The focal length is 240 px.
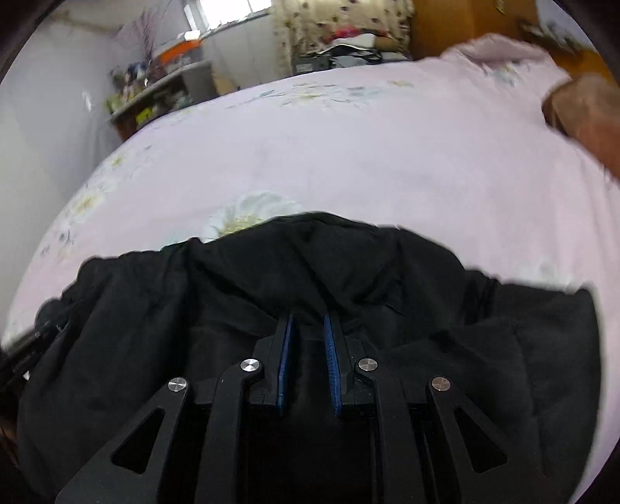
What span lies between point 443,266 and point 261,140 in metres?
0.30

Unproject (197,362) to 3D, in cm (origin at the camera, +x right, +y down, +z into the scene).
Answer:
(-6.3, 5.8, 11.6)

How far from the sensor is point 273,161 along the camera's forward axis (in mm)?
262

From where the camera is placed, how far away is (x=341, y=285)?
127mm

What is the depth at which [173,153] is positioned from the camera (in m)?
0.39

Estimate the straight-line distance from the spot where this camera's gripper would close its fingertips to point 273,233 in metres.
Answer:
0.06

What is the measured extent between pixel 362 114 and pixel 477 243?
0.882ft

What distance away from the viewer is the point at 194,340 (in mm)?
127

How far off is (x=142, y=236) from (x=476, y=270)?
0.34 meters

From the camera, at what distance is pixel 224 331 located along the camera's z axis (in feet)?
0.41

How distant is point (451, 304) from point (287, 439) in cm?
10.3

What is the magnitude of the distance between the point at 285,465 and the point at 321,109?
1.459 ft

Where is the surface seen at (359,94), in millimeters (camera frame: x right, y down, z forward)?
(103, -332, 385)

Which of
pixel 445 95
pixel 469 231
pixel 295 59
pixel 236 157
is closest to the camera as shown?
pixel 469 231

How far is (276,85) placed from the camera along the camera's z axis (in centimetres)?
60.7

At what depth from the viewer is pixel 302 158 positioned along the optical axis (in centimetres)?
25.1

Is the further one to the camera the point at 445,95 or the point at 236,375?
the point at 445,95

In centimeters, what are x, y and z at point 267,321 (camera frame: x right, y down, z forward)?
(-2.3, 3.4, 13.0)

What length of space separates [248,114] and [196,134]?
0.399 ft

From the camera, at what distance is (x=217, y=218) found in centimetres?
22.1

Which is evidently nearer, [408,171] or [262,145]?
[408,171]

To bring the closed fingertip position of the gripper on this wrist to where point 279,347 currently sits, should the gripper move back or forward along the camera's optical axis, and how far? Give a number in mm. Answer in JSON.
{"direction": "back", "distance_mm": 39}

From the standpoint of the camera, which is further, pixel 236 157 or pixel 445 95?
pixel 445 95

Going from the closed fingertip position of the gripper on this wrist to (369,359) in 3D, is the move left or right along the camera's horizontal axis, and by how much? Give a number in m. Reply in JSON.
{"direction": "right", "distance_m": 0.021}

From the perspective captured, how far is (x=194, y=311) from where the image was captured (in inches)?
5.45

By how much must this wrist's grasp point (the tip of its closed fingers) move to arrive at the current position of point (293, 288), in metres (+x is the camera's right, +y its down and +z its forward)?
(-0.009, -0.021, 0.002)

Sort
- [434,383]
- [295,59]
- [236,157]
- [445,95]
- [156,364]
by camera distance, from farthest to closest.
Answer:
[295,59], [445,95], [236,157], [156,364], [434,383]
